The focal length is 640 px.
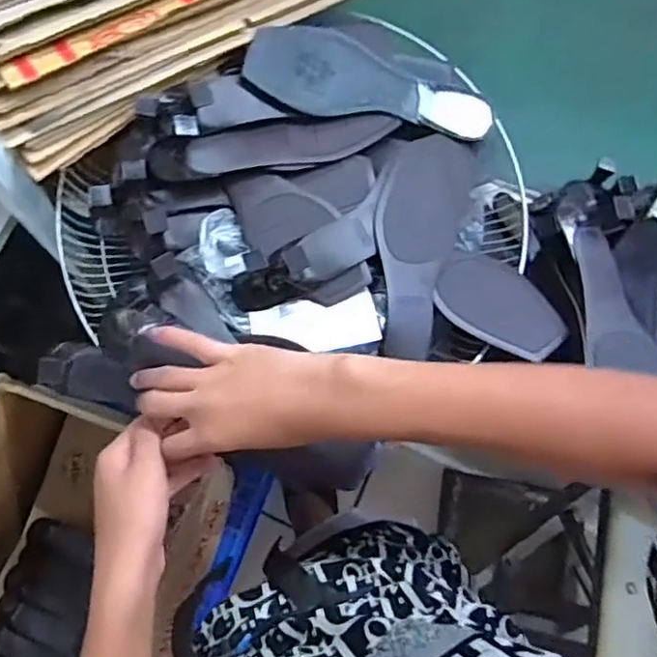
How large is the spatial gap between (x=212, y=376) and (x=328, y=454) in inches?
5.07

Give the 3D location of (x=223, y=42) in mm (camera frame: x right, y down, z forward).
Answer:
(-97, -257, 564)

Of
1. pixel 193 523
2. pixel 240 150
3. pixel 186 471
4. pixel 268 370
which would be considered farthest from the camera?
pixel 193 523

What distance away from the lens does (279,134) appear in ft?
1.95

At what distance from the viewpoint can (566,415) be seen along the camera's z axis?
0.40 metres

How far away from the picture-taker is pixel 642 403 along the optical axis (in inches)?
15.93

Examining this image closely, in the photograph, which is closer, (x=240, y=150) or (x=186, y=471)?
(x=186, y=471)

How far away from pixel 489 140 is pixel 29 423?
73.0 centimetres

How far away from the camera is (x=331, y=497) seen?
1327 millimetres

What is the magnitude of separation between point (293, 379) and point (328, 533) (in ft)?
0.73

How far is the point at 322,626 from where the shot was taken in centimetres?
38.9

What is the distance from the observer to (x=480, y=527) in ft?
4.75

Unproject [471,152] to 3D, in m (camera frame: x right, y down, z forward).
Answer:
(0.131, -0.169, 0.630)

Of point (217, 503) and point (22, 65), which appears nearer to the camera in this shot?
point (22, 65)

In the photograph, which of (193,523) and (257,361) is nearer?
(257,361)

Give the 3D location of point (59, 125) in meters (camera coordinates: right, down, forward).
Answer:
(-0.234, -0.176, 0.528)

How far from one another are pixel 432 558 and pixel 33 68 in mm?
522

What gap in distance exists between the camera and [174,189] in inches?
23.63

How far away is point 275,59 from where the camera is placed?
0.58 m

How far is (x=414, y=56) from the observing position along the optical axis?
63.7cm

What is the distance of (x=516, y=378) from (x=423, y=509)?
103.3cm

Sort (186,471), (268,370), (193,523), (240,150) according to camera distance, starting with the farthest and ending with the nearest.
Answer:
(193,523) → (240,150) → (186,471) → (268,370)

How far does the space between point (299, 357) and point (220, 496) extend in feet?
1.57
